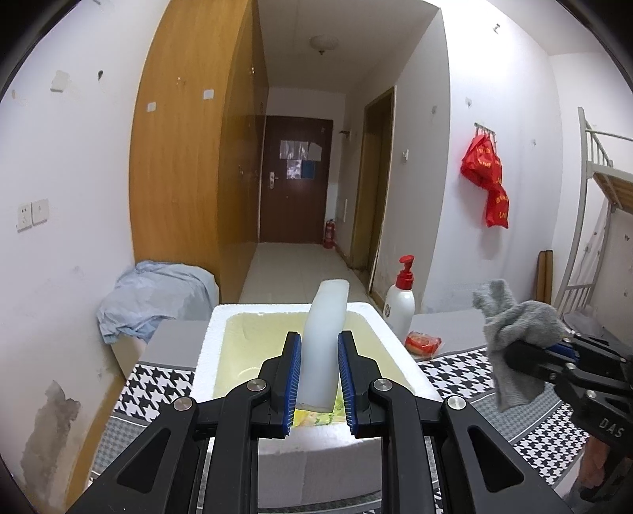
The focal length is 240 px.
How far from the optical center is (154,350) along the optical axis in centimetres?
37.1

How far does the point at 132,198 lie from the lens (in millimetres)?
1066

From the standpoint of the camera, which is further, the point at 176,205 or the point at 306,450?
the point at 176,205

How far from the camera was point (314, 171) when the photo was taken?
138.96 inches

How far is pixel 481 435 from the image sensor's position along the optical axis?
49 millimetres

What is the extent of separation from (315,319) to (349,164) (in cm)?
330.9

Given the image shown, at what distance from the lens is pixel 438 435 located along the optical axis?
0.061m

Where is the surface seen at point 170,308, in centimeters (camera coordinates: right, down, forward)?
(-64.7, 14.7, 91.7)

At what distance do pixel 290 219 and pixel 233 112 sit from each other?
2.567 meters

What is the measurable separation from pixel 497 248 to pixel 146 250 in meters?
2.369

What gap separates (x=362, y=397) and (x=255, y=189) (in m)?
3.278

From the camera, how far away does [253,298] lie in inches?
83.56

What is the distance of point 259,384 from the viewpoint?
0.262 feet

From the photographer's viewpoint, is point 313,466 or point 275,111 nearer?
point 313,466

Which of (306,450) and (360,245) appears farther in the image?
(360,245)

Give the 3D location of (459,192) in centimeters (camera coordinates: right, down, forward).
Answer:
(85.4, -49.7, 123.3)

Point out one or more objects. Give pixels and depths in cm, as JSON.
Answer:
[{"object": "pale white soft block", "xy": [325, 328], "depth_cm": 13.0}, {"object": "open white foam box", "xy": [222, 328], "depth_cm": 21.2}]

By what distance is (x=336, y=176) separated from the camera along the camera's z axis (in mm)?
3605
